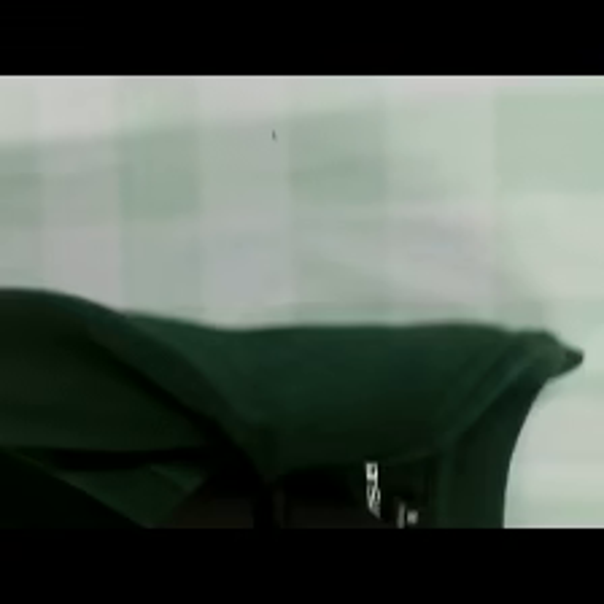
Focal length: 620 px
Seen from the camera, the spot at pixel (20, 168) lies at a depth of two hundred eighty-two millimetres.
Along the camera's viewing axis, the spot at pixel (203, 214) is two hundred sixty-four millimetres out.
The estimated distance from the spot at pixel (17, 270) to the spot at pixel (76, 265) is thirty millimetres.
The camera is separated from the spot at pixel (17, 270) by two hundred eighty-five millimetres.
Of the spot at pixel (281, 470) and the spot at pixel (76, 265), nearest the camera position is the spot at pixel (281, 470).
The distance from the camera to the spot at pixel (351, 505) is one hundred forty-three millimetres.
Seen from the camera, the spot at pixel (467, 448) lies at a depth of two hundred forty-seven millimetres.
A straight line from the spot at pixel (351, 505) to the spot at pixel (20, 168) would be two hundred twenty-three millimetres long.
